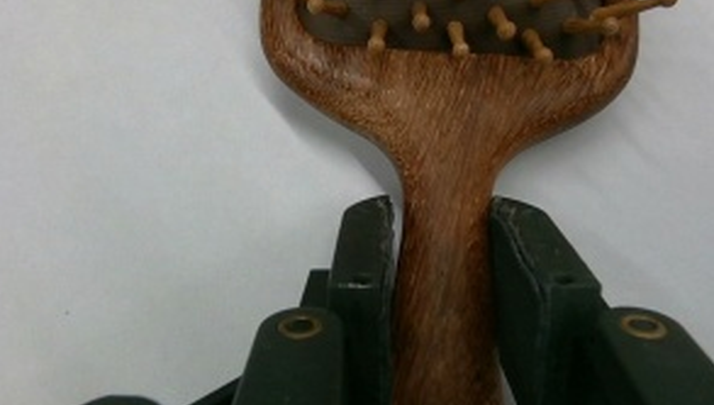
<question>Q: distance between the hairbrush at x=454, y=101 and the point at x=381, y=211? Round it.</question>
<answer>~0.02 metres.</answer>
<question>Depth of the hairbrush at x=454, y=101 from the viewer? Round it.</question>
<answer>~0.09 metres.</answer>
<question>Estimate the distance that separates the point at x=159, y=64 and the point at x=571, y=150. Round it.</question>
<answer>~0.10 metres.</answer>
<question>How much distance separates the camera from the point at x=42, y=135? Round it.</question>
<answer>~0.12 metres.</answer>
